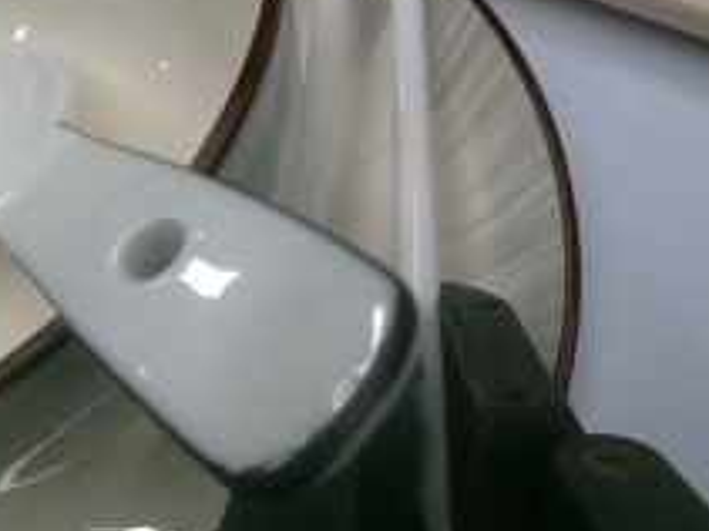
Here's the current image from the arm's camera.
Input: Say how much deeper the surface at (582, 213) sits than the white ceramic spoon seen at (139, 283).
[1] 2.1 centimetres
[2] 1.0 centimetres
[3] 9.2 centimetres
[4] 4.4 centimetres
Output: 3
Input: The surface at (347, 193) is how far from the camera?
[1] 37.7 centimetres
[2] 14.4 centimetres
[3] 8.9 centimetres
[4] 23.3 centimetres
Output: 2
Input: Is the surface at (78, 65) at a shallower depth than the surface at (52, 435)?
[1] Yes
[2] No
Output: 2
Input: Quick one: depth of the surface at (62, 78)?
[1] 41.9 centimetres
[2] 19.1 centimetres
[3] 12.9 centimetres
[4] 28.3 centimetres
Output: 3
